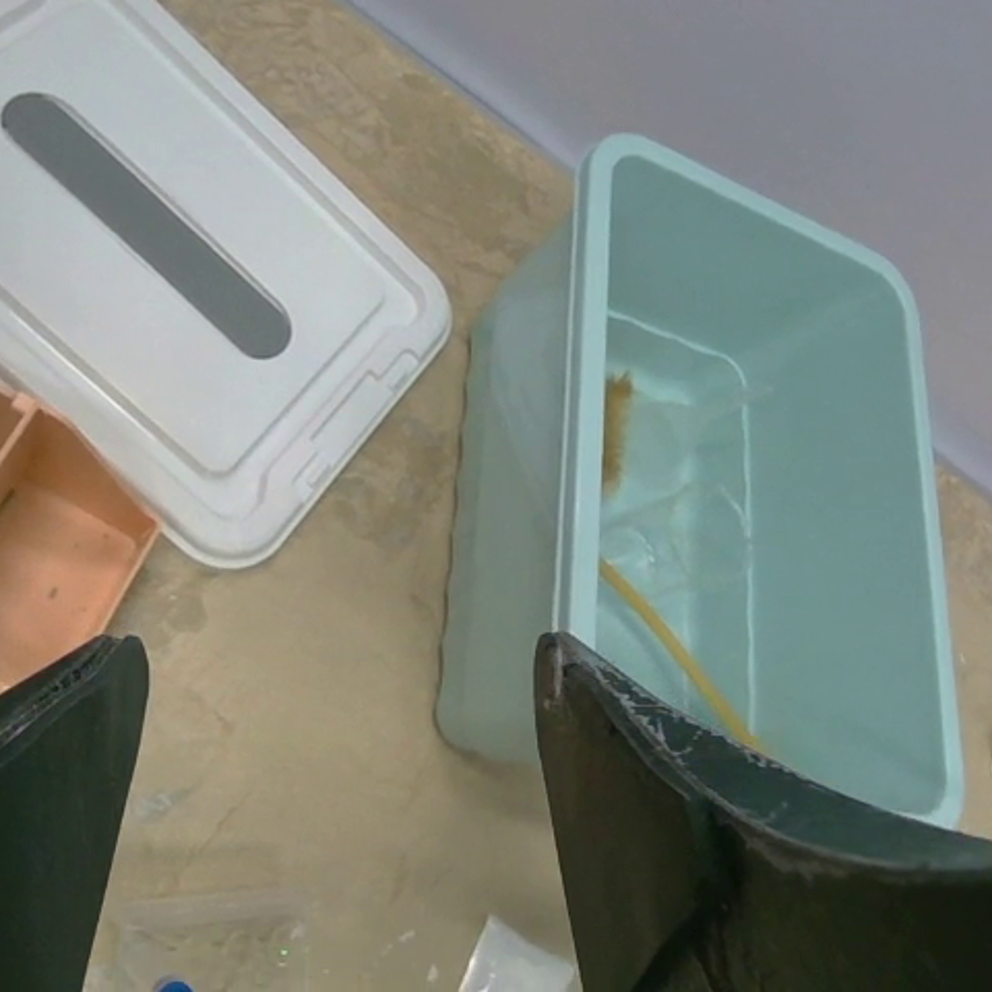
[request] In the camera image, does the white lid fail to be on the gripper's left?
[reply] no
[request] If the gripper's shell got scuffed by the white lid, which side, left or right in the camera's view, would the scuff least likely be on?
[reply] right
